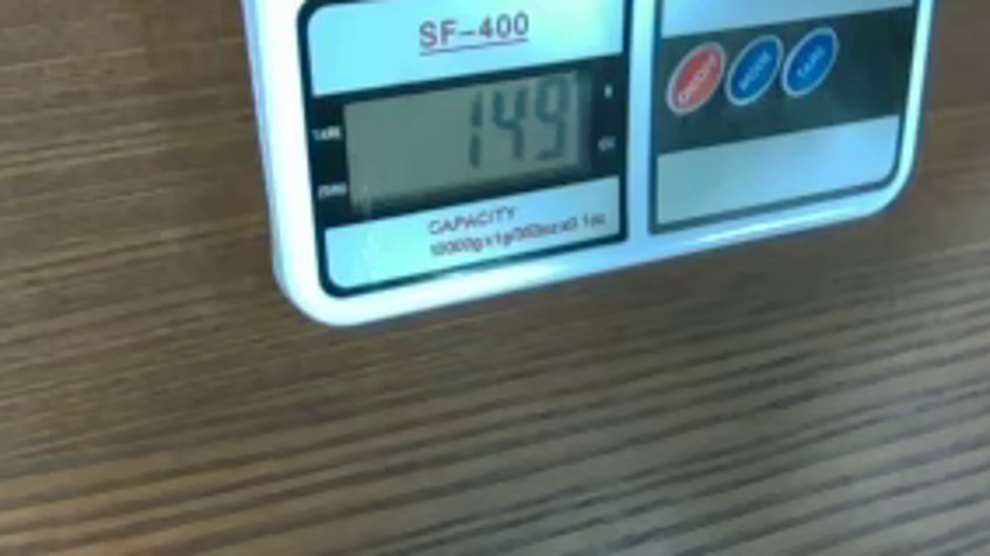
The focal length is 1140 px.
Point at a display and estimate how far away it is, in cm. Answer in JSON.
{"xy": [474, 138], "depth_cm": 21.4}
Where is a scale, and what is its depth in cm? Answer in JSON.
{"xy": [589, 1], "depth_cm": 21.3}
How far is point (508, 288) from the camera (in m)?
0.230
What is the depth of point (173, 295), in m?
0.219
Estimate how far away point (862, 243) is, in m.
0.279
